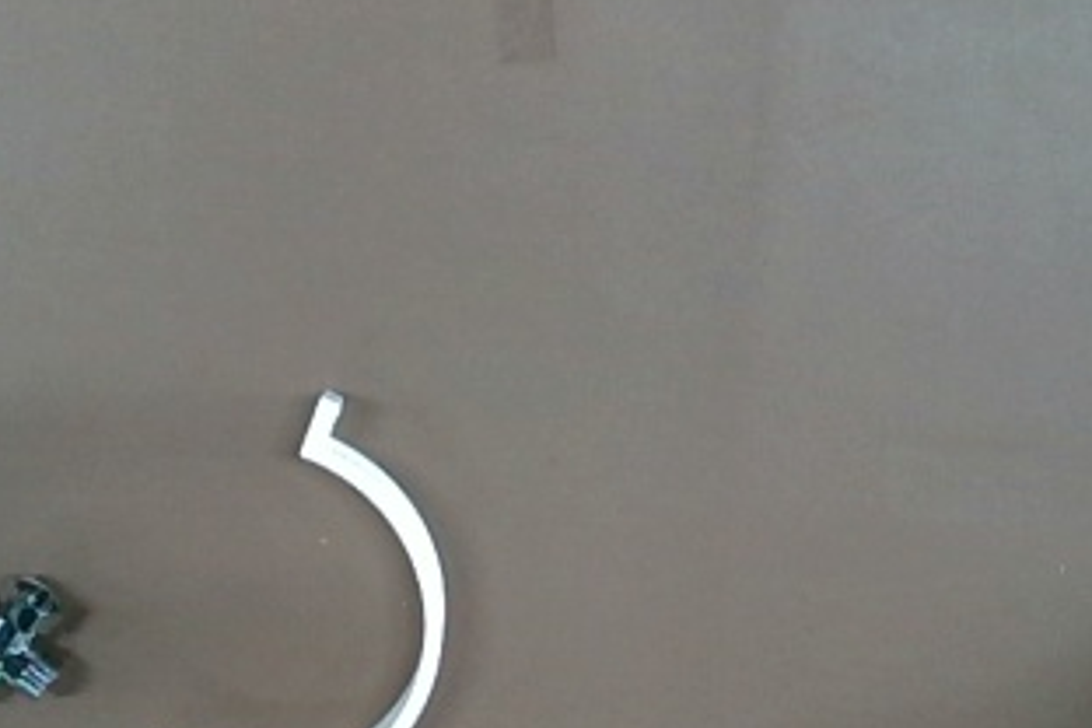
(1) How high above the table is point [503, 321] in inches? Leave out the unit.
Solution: 0.0
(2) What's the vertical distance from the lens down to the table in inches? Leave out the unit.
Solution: 21.6
